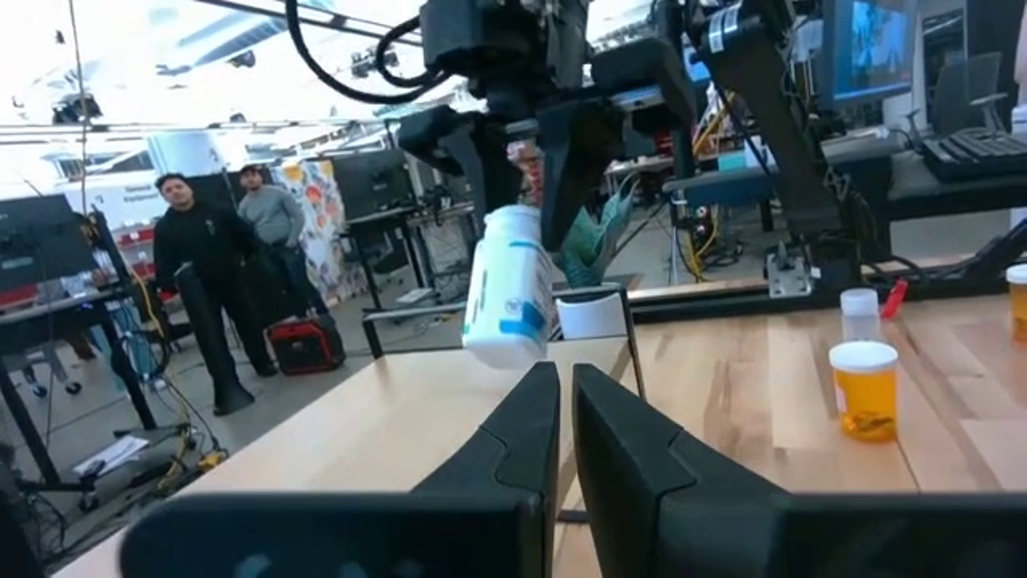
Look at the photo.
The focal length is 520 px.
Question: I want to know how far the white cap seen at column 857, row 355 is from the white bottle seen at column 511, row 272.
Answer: Looks like 10.2 in.

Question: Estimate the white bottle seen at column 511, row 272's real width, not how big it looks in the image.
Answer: That'd be about 1.5 in.

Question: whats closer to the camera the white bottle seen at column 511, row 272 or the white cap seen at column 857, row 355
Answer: The nearer one is the white bottle.

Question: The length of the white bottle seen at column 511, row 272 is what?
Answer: Around 3.3 in, longest side.

